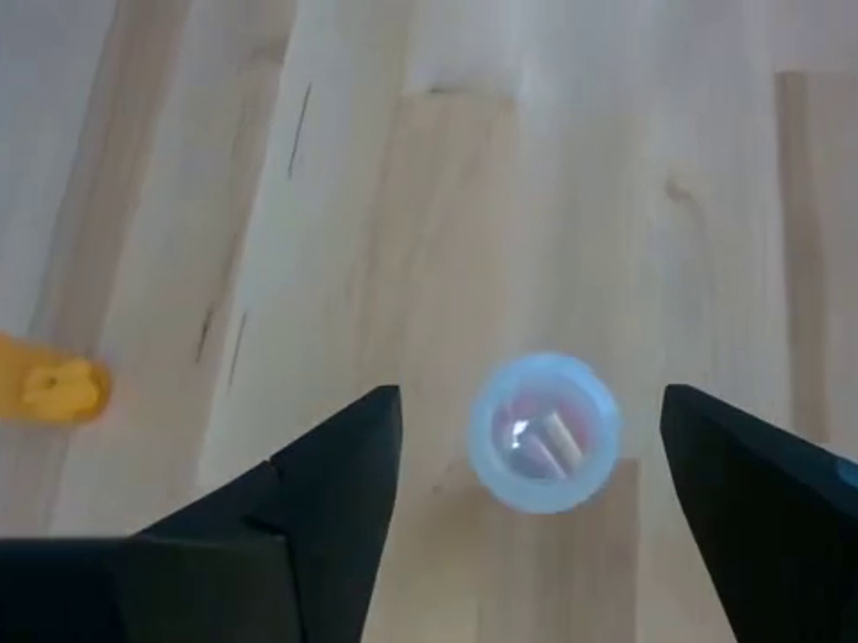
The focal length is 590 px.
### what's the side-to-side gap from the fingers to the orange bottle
0.140 metres left

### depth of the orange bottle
0.157 metres

